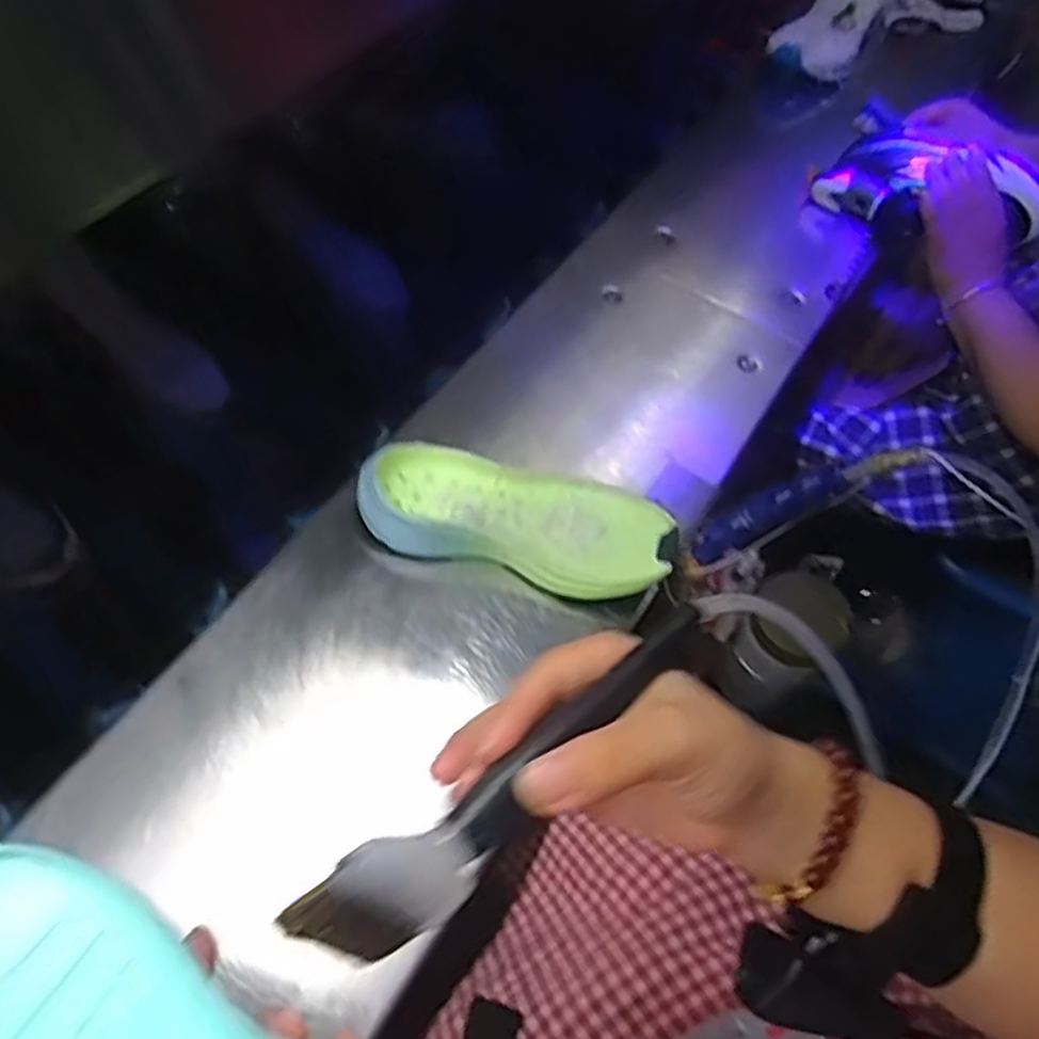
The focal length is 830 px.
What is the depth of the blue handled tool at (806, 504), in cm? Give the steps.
Edge pixels: (695, 567), (916, 454)
True span across the line of sight ~ 16.4 cm
Apparent span = sqrt((916 - 695)**2 + (567 - 454)**2) = 248 px
Distance from the camera = focal length * true span / apparent span = 830 * 16.4 / 248 = 54.9 cm
